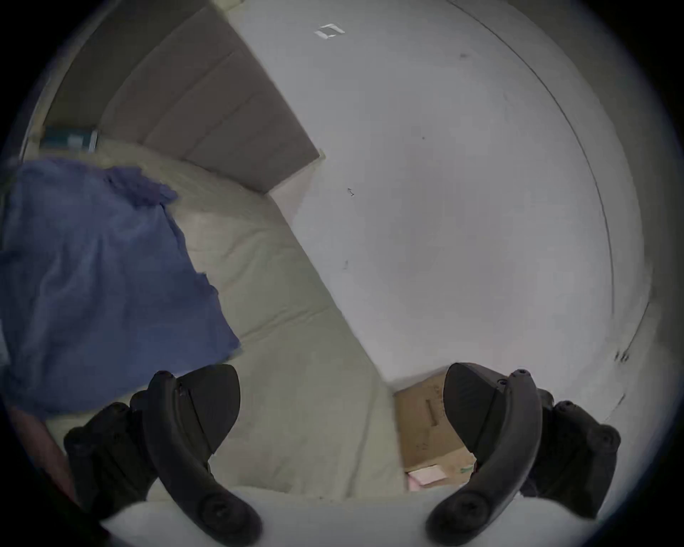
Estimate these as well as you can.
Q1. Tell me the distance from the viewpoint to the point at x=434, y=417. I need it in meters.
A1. 0.836

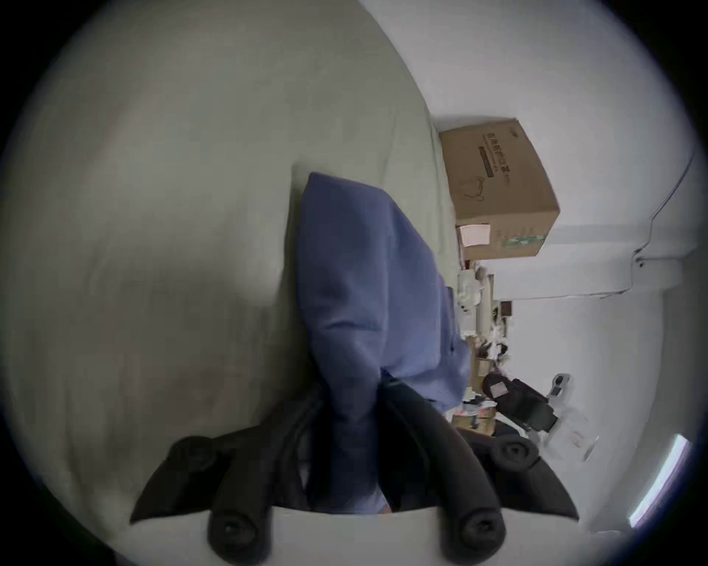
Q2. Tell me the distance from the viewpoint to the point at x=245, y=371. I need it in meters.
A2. 0.064

